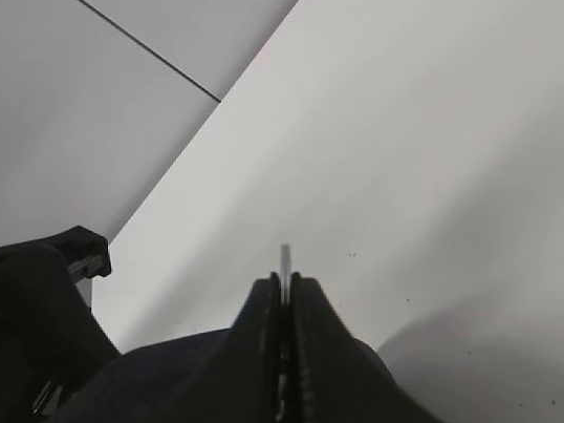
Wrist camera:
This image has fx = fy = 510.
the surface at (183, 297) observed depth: 21.6 in
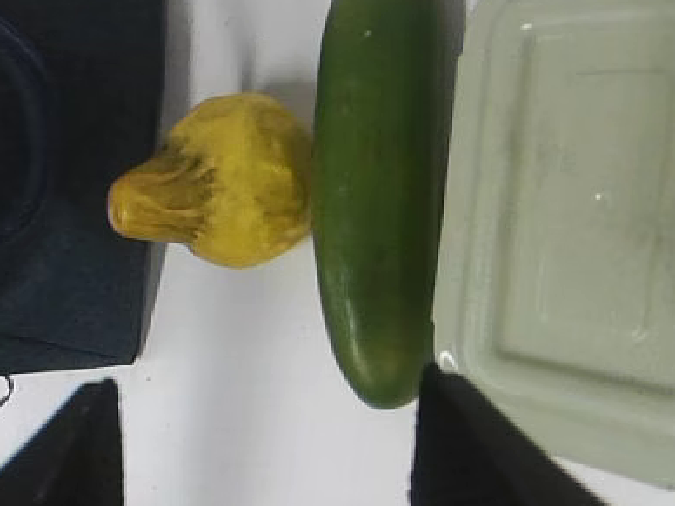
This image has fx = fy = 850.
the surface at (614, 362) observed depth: 9.2 in
